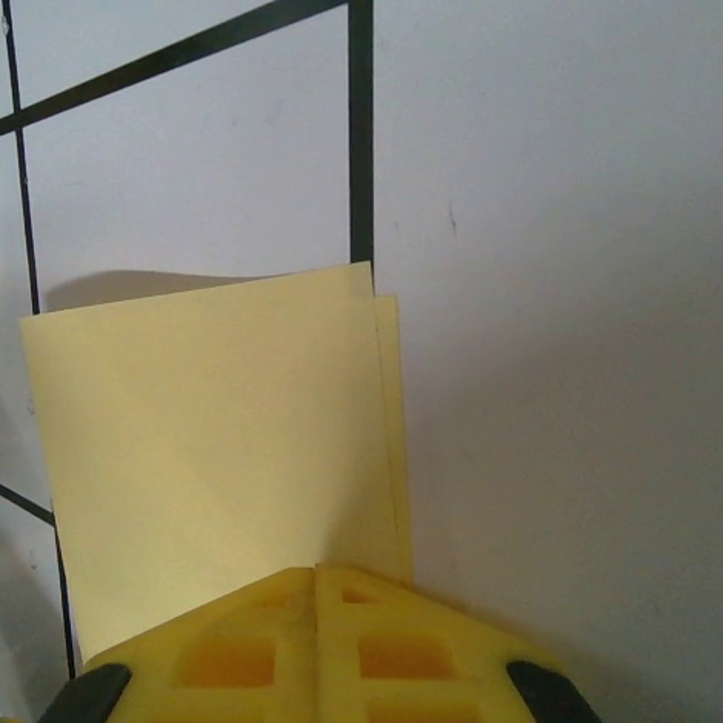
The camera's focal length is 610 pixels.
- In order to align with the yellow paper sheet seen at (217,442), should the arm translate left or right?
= left
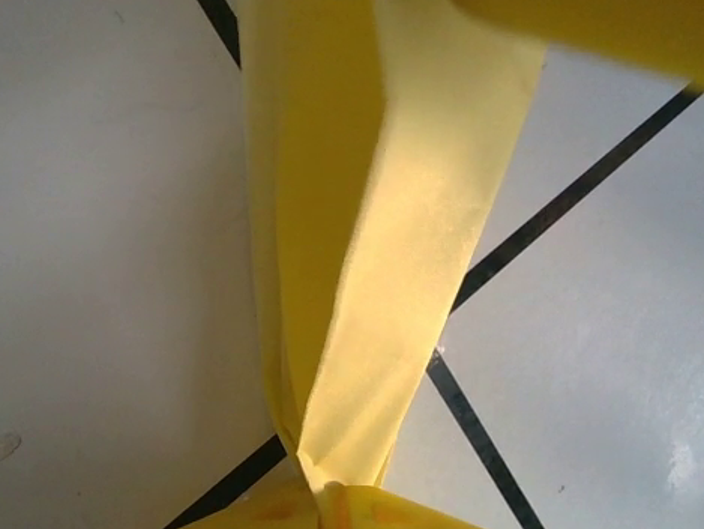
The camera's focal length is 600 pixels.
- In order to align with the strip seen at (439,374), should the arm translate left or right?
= right
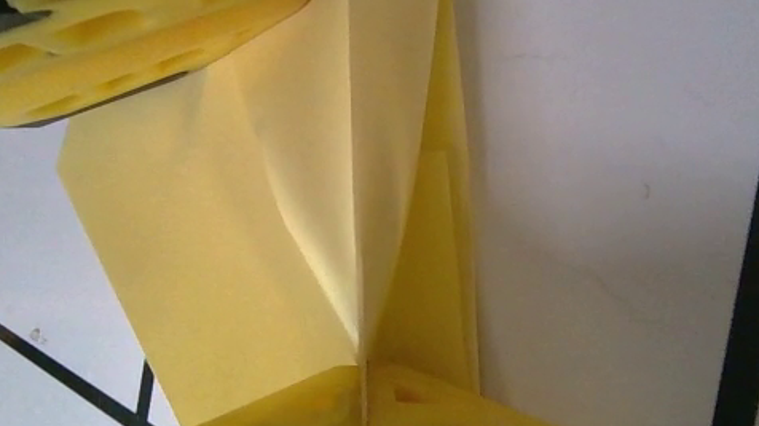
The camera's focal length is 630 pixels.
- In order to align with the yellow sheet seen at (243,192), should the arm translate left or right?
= left
